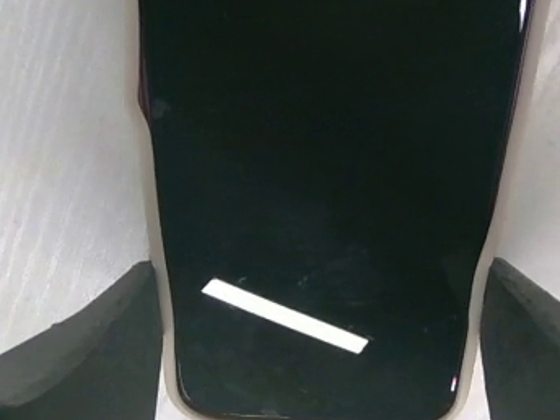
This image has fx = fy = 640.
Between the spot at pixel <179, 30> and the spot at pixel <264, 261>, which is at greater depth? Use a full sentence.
Between the spot at pixel <179, 30> and the spot at pixel <264, 261>, the more distant from the lens is the spot at pixel <264, 261>.
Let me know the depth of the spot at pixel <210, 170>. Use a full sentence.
The scene depth at the spot at pixel <210, 170> is 14 centimeters.
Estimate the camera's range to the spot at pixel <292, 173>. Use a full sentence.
The estimated depth of the spot at pixel <292, 173> from the camera is 14 centimeters.
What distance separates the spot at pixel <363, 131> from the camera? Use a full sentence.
In this image, the depth of the spot at pixel <363, 131> is roughly 13 centimeters.
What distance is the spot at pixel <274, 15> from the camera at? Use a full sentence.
The spot at pixel <274, 15> lies at roughly 12 centimeters from the camera.
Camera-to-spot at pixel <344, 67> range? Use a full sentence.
Measured from the camera, the spot at pixel <344, 67> is 13 centimeters away.
